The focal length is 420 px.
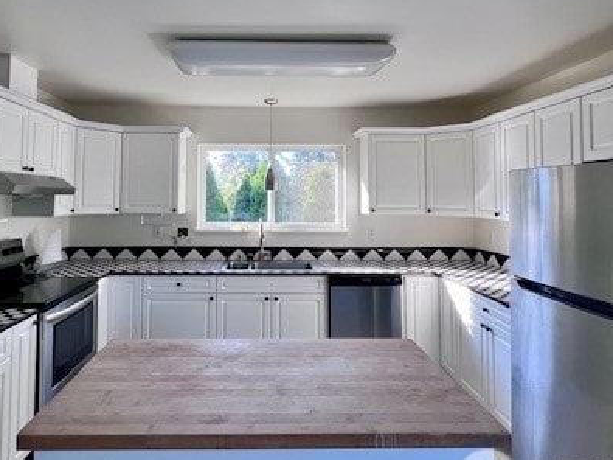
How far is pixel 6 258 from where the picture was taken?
108 inches

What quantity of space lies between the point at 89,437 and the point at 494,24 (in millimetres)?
2494

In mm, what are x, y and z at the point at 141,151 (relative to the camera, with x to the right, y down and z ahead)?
(-1533, -734, 3664)

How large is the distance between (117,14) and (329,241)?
2.94m

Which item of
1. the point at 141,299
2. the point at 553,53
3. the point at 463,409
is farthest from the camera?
the point at 141,299

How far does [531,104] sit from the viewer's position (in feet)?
9.53

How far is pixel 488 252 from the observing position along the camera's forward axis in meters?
4.19

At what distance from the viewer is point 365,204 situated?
4107 millimetres

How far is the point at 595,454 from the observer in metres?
1.95

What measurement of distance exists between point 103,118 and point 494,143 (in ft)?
11.7

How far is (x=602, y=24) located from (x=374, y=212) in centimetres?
222

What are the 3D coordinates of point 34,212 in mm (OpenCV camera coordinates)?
(-1996, -135, 2872)

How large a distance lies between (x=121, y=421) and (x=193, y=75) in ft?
7.06

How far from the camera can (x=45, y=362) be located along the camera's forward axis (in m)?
2.42

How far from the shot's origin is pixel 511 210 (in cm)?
239

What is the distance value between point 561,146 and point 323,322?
2.14m

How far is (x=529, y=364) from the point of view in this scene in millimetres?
2252

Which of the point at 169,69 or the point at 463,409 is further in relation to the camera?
the point at 169,69

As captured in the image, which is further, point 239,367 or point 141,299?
point 141,299

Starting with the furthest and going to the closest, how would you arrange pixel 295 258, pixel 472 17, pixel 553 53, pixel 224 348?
pixel 295 258 > pixel 553 53 > pixel 472 17 > pixel 224 348

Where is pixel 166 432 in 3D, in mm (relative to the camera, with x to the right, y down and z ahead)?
(-379, 530, 1150)

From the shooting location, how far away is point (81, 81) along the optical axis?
303 cm
